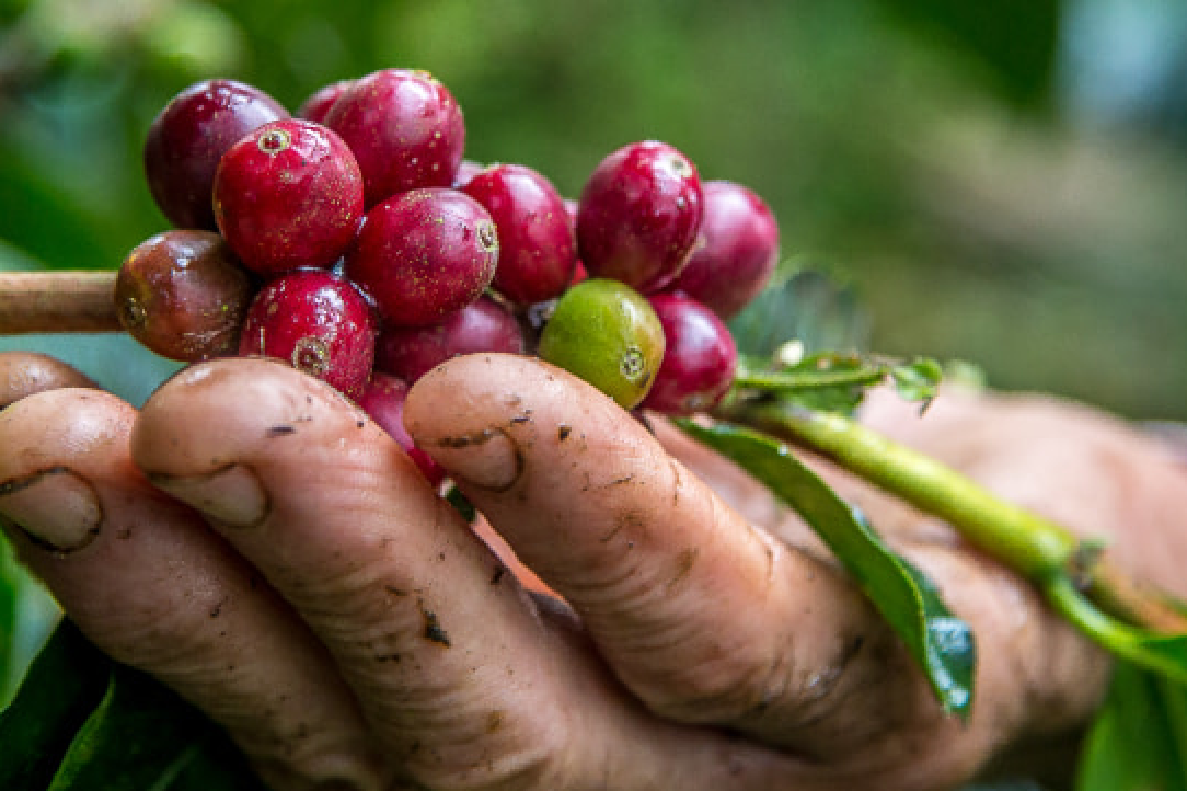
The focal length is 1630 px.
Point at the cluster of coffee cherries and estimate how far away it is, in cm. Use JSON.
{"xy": [434, 253], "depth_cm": 15.8}
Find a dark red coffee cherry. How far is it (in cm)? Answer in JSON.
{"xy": [287, 196], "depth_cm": 15.5}
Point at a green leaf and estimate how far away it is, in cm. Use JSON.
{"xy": [861, 559], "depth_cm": 18.3}
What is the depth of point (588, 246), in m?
0.177
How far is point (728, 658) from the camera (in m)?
0.182
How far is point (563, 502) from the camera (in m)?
0.158
